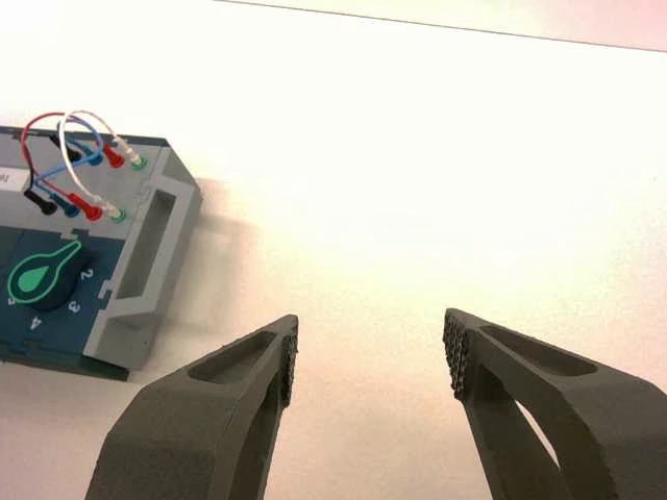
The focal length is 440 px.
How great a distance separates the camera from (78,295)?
36.8 cm

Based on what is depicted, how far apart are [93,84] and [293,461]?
21.02 inches

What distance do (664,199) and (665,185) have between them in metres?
0.016

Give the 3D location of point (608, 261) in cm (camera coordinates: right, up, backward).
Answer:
(26.4, -1.2, -41.7)

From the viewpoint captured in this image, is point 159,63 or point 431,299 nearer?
point 431,299

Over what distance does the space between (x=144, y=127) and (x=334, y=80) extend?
0.240 m

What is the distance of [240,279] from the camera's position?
45.1 centimetres

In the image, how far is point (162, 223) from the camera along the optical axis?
0.414m

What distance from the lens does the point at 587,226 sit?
434 mm

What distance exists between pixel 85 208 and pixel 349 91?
1.048ft

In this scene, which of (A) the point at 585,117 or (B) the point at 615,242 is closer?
(B) the point at 615,242

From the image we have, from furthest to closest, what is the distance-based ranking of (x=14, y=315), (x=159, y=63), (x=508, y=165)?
(x=159, y=63), (x=508, y=165), (x=14, y=315)

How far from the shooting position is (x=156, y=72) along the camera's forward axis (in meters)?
0.585

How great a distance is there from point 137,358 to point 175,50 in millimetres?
419

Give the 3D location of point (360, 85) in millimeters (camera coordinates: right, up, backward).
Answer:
(33, 200, -539)

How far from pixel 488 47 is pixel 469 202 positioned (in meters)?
0.225

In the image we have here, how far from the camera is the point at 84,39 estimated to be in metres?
0.629

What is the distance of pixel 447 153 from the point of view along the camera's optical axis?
1.594ft

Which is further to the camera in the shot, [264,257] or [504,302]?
[264,257]

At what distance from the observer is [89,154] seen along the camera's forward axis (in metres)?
0.415

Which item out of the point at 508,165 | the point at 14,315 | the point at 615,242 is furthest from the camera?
the point at 508,165

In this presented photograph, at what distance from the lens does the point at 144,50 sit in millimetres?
605

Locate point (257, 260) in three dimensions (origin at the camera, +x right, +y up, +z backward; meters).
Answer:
(-0.077, -0.011, -0.457)
